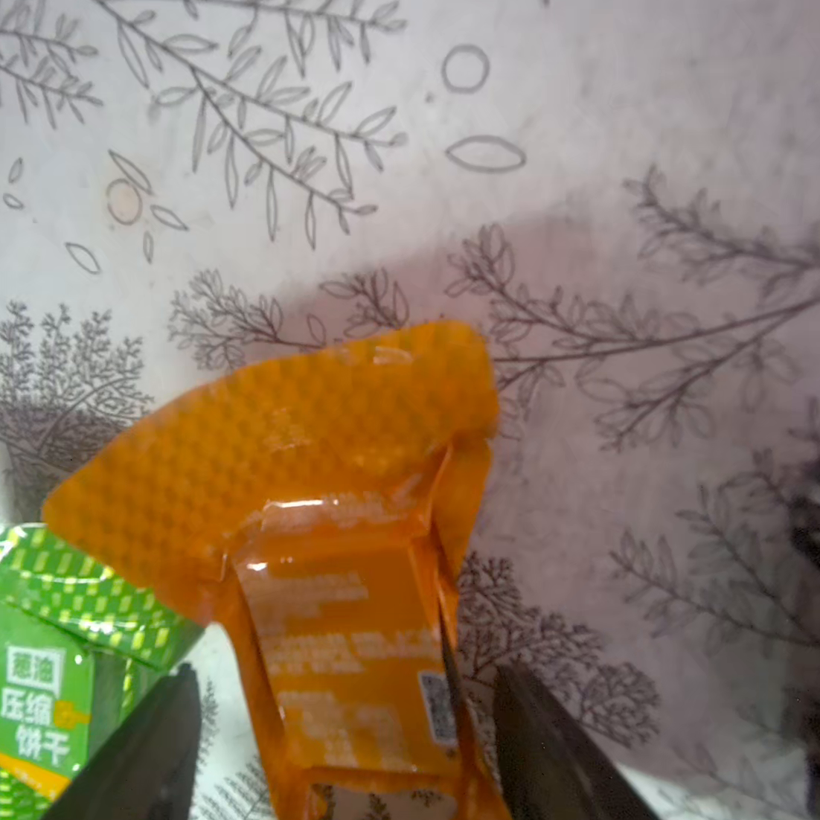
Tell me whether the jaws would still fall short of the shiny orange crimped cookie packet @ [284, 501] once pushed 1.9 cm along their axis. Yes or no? no
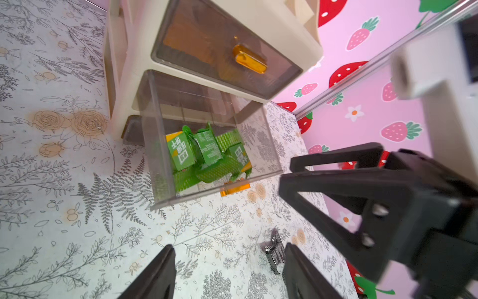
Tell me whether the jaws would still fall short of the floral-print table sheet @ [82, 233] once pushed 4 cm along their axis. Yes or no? yes
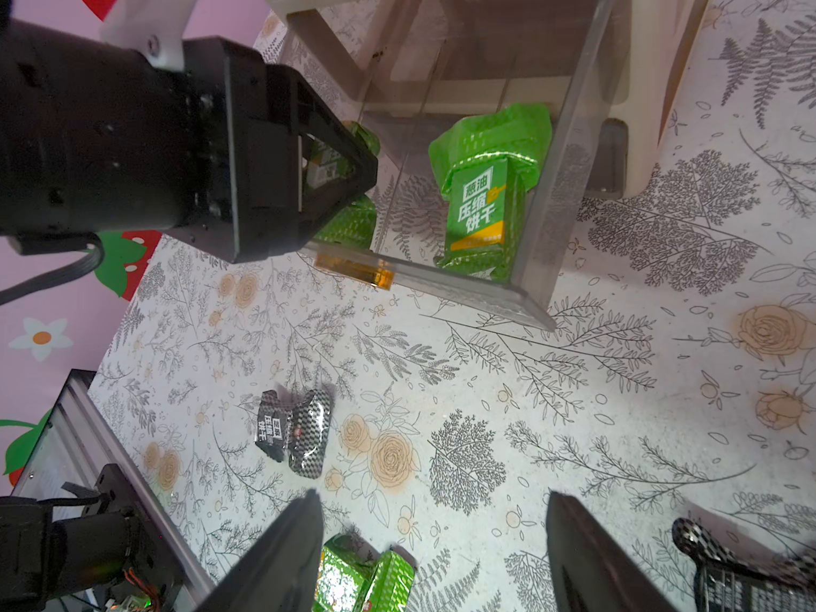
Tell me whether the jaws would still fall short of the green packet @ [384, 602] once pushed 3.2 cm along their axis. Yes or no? yes
